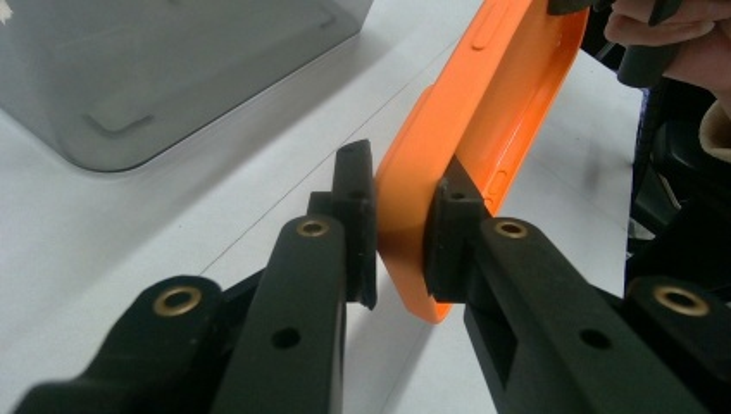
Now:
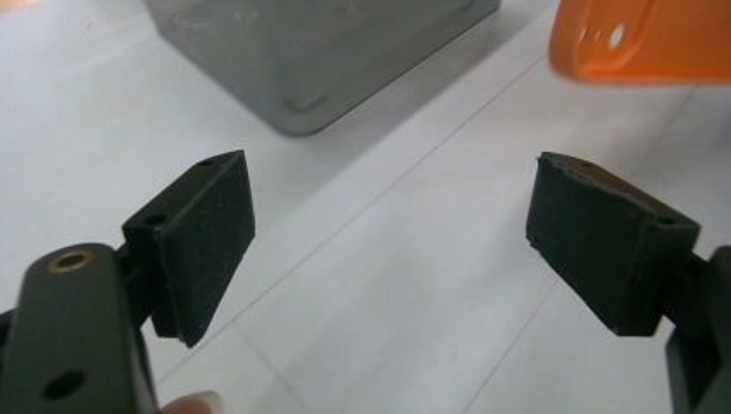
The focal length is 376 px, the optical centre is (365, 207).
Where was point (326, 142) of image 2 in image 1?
[149, 180]
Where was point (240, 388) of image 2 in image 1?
out of view
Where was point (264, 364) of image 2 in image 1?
out of view
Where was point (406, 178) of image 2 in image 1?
[254, 229]
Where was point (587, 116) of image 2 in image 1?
hidden
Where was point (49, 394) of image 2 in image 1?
on the gripper
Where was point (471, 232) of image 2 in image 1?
hidden
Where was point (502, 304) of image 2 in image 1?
[360, 378]
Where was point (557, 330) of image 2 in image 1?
[414, 399]
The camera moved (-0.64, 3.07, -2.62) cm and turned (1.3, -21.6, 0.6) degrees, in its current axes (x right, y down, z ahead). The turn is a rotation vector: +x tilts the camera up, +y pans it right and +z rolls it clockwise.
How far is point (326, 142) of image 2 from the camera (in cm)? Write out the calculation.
Match in image 1: (149, 180)
Lens distortion: small
Corrected for the turn = (149, 180) rotated by (-1.3, 21.6, -0.6) degrees = (310, 193)
Shift in y = 193 - 142 = 51 px
Pixels from centre = 193 - 207 = -14 px
Depth = (focal length * move down - pixels from centre * move ahead) / shift = (376 * 3.07 - (-14) * (-2.62)) / 51 = (1154.32 - 36.68) / 51 = 1117.64 / 51 = 21.9 cm
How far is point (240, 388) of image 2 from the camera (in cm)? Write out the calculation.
Match in image 1: out of view, so can't triangulate
Estimated depth ≈ 14.7 cm
